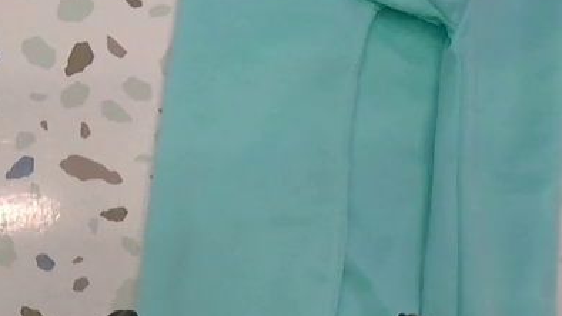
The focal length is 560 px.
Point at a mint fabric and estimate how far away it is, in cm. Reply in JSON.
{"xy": [360, 160], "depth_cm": 31.8}
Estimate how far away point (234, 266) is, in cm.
29.8
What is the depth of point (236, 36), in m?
0.307
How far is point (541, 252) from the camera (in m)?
0.339
